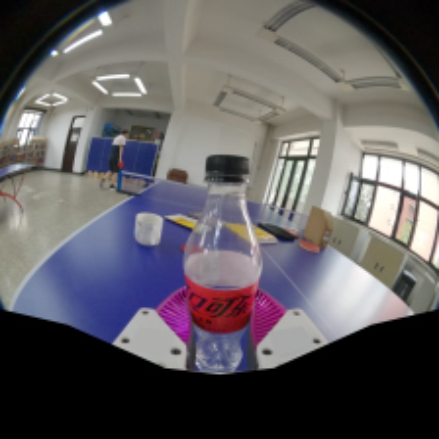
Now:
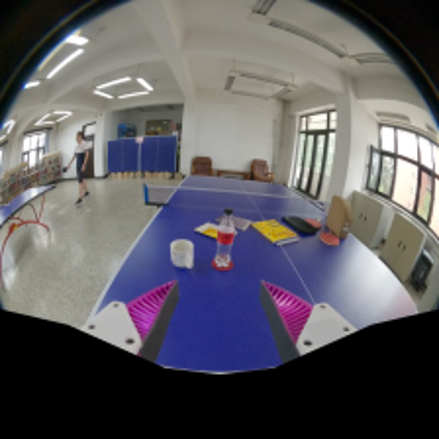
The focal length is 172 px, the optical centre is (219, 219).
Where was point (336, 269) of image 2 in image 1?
[320, 271]
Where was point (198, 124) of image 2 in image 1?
[181, 136]
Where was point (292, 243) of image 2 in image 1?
[271, 244]
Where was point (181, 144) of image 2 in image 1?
[160, 153]
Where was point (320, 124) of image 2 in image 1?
[301, 151]
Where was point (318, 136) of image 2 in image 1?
[297, 162]
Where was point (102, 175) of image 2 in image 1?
[80, 171]
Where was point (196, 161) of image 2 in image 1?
[173, 173]
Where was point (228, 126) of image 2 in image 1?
[209, 143]
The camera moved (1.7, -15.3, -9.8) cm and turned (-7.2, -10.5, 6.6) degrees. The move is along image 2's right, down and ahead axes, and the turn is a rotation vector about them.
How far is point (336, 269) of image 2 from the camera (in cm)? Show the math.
Same point in image 1: (320, 271)
Lens distortion: too large to triangulate
Depth ~ 68.1 cm
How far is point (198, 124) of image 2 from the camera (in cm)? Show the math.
Same point in image 1: (181, 136)
Lens distortion: too large to triangulate
Depth ~ 572.6 cm
